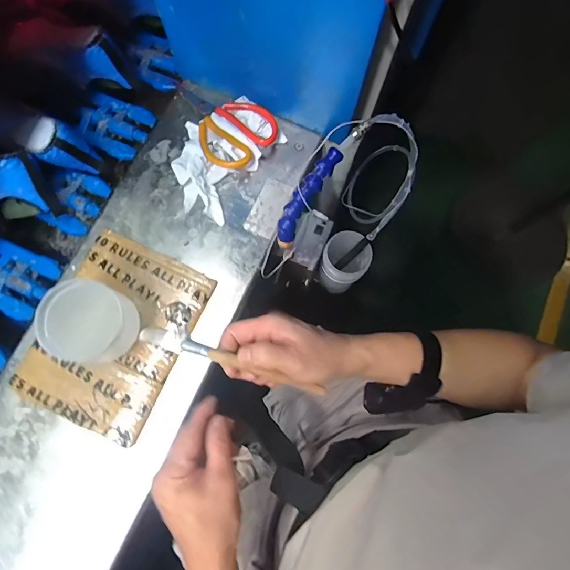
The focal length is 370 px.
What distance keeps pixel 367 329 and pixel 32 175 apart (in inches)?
34.28

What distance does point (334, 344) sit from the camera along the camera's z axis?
35.5 centimetres

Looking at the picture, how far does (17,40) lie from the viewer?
0.576 metres

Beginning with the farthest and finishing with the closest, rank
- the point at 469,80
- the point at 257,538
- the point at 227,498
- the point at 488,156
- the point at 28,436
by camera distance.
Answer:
the point at 488,156, the point at 469,80, the point at 257,538, the point at 28,436, the point at 227,498

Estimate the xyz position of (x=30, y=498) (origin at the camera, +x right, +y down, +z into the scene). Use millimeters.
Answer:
(-308, 259, 443)

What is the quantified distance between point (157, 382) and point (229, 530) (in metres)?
0.205

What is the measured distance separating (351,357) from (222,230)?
0.888ft

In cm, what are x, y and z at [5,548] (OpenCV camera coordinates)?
(-32.8, 31.0, 43.0)

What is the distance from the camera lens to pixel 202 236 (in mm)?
523

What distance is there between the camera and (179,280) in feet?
1.613

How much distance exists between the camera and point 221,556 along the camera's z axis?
315 millimetres

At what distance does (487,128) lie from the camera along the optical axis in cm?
120.1

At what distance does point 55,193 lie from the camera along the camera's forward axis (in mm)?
558

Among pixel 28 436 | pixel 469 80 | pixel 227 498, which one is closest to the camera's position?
pixel 227 498

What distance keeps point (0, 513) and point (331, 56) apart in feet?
2.211

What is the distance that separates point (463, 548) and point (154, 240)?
47.2 cm

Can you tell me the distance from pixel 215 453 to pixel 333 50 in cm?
45.7

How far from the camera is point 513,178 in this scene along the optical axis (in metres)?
1.374

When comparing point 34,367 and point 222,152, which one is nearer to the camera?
point 34,367

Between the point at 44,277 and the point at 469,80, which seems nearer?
the point at 44,277

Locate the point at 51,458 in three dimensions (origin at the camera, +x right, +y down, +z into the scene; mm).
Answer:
(-289, 215, 452)

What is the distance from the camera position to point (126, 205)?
527mm

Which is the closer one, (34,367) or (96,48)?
(34,367)
